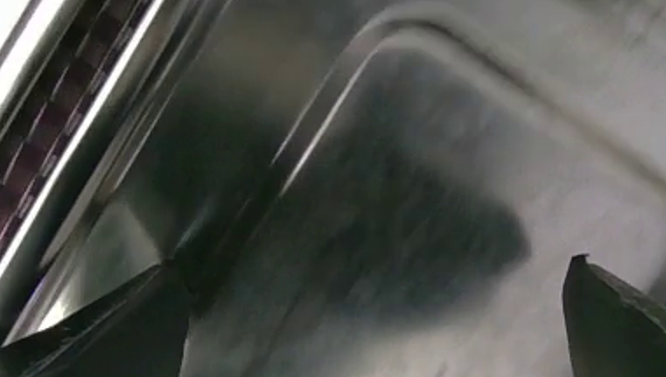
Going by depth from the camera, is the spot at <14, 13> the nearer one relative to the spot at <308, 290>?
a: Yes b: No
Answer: a: Yes
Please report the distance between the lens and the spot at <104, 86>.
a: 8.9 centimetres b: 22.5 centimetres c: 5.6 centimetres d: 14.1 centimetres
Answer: d: 14.1 centimetres
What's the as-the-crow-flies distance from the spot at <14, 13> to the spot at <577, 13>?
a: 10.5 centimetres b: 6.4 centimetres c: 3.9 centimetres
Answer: a: 10.5 centimetres
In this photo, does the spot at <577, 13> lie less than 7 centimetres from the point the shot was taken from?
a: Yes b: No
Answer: b: No
